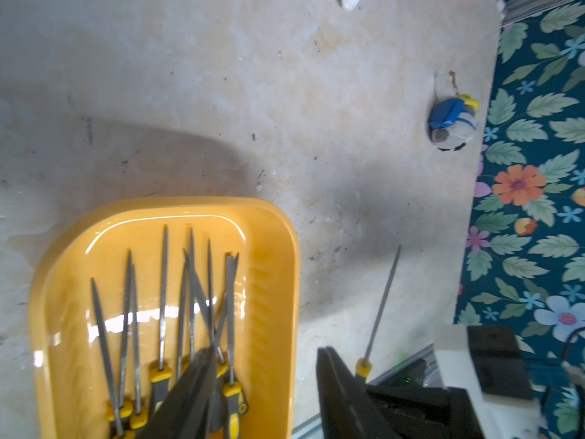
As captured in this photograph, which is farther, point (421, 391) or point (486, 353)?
point (421, 391)

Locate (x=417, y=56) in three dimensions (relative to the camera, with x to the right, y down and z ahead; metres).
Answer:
(0.194, -0.240, 0.403)

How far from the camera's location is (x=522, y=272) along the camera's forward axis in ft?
2.010

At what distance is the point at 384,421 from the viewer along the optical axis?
63mm

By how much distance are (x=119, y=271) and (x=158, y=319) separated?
2.02 inches

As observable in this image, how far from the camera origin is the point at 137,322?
7.41 inches

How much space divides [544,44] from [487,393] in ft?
2.502

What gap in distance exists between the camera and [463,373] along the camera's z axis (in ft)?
0.515

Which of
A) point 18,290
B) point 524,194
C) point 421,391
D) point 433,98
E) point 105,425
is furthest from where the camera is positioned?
point 524,194

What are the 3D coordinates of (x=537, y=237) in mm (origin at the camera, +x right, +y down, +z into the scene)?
(545, 37, 595)

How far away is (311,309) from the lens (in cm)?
31.8

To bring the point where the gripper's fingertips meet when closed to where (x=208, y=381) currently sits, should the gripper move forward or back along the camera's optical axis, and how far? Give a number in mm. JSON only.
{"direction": "back", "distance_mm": 25}

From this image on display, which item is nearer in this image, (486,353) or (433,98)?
(486,353)

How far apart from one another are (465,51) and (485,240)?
0.417 meters

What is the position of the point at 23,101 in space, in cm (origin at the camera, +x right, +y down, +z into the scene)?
(-16.6, -6.9, 13.8)

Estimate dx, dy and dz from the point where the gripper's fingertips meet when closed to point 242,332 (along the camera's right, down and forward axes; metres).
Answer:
(-0.046, 0.061, 0.162)

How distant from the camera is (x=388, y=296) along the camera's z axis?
0.437 metres

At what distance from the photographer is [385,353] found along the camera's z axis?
0.453 m

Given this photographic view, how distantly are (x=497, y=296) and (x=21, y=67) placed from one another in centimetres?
87.8

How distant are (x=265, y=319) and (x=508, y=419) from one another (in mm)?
176

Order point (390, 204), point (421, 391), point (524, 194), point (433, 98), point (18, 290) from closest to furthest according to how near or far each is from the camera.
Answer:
point (18, 290), point (421, 391), point (390, 204), point (433, 98), point (524, 194)

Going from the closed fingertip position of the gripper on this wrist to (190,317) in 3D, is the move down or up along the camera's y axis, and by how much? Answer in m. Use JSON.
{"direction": "down", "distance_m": 0.031}

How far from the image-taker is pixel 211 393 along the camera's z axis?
7.1cm

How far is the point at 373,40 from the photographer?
0.335 meters

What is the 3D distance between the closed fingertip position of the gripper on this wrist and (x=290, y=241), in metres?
0.115

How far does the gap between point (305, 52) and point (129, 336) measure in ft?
0.997

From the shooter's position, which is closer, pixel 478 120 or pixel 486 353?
pixel 486 353
